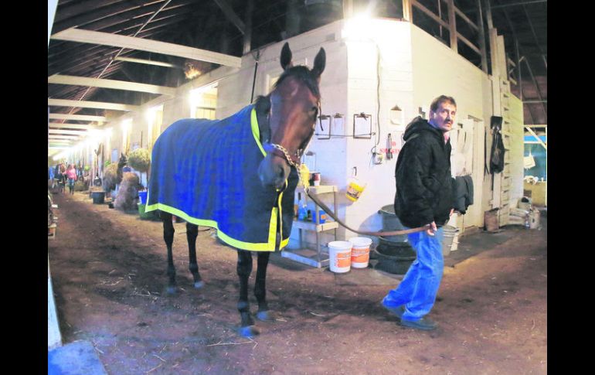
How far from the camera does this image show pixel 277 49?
191cm

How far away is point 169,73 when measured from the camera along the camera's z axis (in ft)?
7.04

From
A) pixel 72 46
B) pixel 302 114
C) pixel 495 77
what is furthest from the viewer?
pixel 495 77

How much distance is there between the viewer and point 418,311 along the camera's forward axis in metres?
2.11

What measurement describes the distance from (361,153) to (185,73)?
1.31 metres

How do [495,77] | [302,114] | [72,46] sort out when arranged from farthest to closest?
[495,77] > [72,46] > [302,114]

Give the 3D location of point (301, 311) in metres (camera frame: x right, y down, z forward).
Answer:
(0.03, 0.87, 2.23)

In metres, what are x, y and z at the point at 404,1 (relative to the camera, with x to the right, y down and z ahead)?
(0.89, -1.55, 2.65)

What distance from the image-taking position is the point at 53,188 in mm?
2174

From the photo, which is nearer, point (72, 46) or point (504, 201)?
point (72, 46)

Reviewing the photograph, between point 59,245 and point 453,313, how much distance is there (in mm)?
3020

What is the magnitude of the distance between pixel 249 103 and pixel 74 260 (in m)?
1.73

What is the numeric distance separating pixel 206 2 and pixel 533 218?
301 cm

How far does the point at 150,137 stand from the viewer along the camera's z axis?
217 cm

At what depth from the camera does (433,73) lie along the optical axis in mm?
2699

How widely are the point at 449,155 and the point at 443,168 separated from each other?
200 mm

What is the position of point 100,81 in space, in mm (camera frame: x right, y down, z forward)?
(-1284, -691, 2072)

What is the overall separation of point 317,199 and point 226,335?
1.02m

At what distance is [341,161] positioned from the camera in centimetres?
219

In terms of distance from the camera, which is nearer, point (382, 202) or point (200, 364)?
point (200, 364)

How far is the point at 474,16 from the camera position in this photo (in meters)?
2.58

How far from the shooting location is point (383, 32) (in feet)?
7.79

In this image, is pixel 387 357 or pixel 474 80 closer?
pixel 387 357
